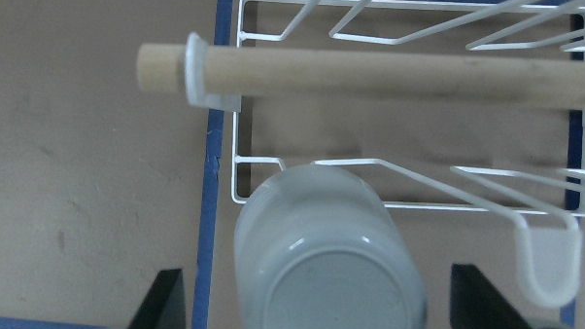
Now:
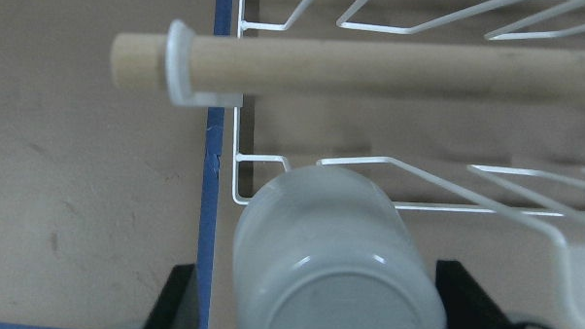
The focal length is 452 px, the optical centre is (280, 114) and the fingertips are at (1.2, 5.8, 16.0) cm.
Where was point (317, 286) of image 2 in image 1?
[311, 264]
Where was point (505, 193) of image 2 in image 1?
[487, 192]
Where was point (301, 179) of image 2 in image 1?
[297, 175]
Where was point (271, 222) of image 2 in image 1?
[269, 212]
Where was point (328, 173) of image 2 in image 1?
[322, 170]
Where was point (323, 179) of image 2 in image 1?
[316, 175]
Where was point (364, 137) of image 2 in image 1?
[355, 140]
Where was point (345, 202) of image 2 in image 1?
[336, 194]
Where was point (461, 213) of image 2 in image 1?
[444, 211]
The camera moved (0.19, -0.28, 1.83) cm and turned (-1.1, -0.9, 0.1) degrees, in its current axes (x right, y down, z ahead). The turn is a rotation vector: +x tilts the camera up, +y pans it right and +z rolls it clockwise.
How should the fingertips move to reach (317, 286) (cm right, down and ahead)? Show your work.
Same point in image 1: (311, 264)
Lens distortion: small
Without the rotation = (311, 264) rotated by (1.1, 0.9, -0.1) degrees = (318, 255)
Disparity in y = 255 - 286 = -31 px
Pixels from centre = 255 - 114 = 141 px
Depth = (focal length · move down - pixels from centre · move ahead) / disparity = (452 · (-0.28) - 141 · 1.83) / (-31) = (-126.56 - 258.03) / (-31) = -384.59 / (-31) = 12.4 cm
Right of the camera = (x - centre x) · depth / focal length = (317 - 280) · 12.4 / 452 = 1.0 cm
Down from the camera = (y - centre y) · depth / focal length = (286 - 114) · 12.4 / 452 = 4.7 cm
Offset = (right, down, depth) - fingertips = (1.0, 4.7, 12.4) - (1.2, 5.8, 16.0) = (-0.2, -1.1, -3.6) cm
Between the fingers? maybe
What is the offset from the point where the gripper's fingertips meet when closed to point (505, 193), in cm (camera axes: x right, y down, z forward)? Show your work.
Same point in image 1: (487, 192)
Lens distortion: small, but the parallax is too slight for a reliable depth
Estimated depth ≈ 27.5 cm
Right of the camera = (x - centre x) · depth / focal length = (505 - 280) · 27.5 / 452 = 13.7 cm
Down from the camera = (y - centre y) · depth / focal length = (193 - 114) · 27.5 / 452 = 4.8 cm
Offset = (right, down, depth) - fingertips = (13.7, 4.8, 27.5) - (1.2, 5.8, 16.0) = (12.5, -1.0, 11.5) cm
Between the fingers? no
